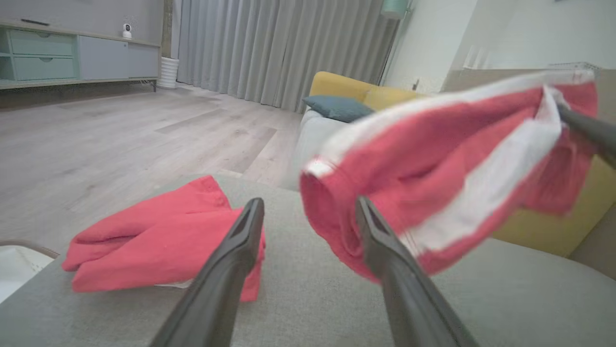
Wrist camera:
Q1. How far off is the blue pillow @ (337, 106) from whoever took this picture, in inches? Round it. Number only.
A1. 68

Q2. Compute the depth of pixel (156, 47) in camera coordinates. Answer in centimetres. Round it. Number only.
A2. 244

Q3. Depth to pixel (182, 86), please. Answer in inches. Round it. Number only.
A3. 135

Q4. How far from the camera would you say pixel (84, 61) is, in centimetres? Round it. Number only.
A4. 168

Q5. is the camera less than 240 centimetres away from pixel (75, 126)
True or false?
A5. true

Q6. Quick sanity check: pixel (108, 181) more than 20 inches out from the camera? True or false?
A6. true

